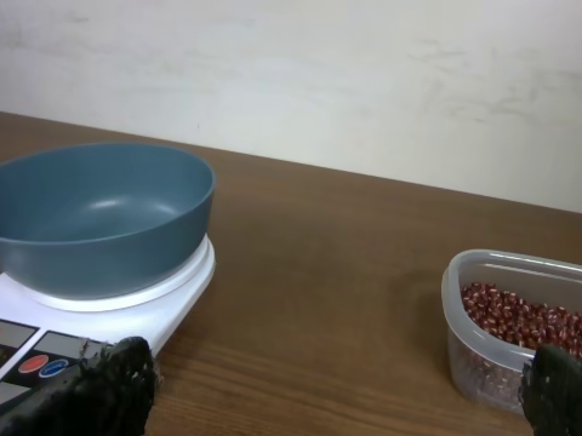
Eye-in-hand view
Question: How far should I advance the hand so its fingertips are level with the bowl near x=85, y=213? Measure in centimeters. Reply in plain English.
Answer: Moving straight along its axis, the tool tip reaches the level of the bowl near x=85, y=213 after 25.2 centimeters.

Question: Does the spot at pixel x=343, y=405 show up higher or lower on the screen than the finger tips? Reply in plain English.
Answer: The spot at pixel x=343, y=405 is lower in the shot.

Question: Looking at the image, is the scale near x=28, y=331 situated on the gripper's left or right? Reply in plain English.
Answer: Aligning the TCP with the scale near x=28, y=331 requires a shift to the left.

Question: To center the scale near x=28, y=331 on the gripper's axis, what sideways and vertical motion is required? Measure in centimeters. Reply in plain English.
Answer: The in-plane displacement from the gripper axis to the scale near x=28, y=331 amounts to 22.0 centimeters left and 11.3 centimeters down.

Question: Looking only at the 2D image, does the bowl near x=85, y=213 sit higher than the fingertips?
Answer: Yes.

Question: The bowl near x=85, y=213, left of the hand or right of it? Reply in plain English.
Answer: For alignment with the bowl near x=85, y=213, the direction of travel is left.

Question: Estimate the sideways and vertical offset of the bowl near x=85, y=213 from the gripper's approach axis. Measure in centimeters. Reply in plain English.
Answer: Aligning the claw with the bowl near x=85, y=213 in the gripper's own frame takes 23.8 centimeters left and 7.4 centimeters down.

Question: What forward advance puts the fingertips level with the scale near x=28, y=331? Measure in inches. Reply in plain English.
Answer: Along the tool axis, the scale near x=28, y=331 sits beyond the tool tip by 5.5 inches.

